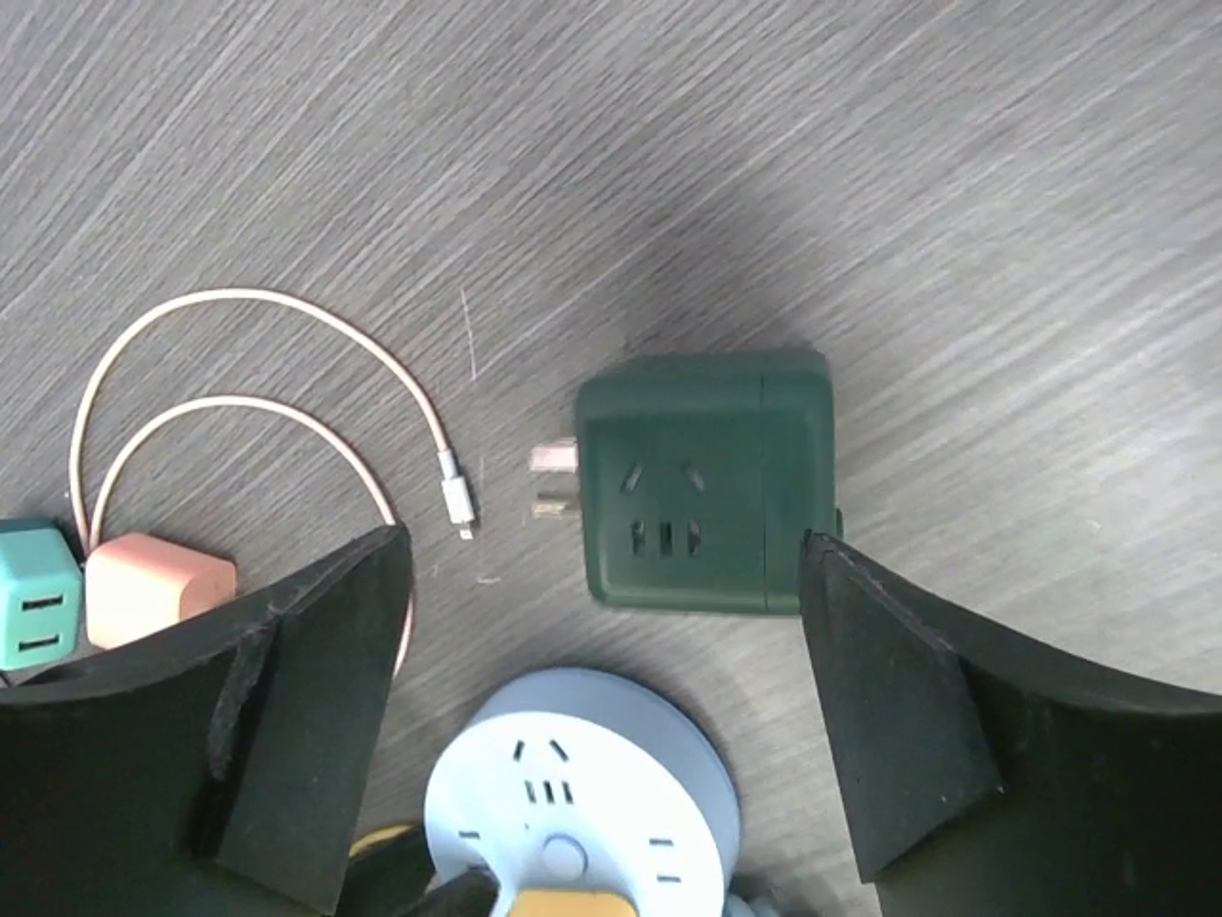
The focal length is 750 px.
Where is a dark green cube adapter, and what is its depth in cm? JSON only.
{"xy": [707, 480], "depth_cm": 16.2}
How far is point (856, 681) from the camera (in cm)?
11.2
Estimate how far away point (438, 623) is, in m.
0.26
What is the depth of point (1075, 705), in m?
0.06
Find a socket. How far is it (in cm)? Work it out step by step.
Location: (575, 791)
Endpoints: (426, 792), (734, 792)
Apparent size = 734 - 426 = 308 px
Real size ~ 9.9 cm
Distance = focal length * real size / apparent size = 750 * 9.9 / 308 = 24.1 cm
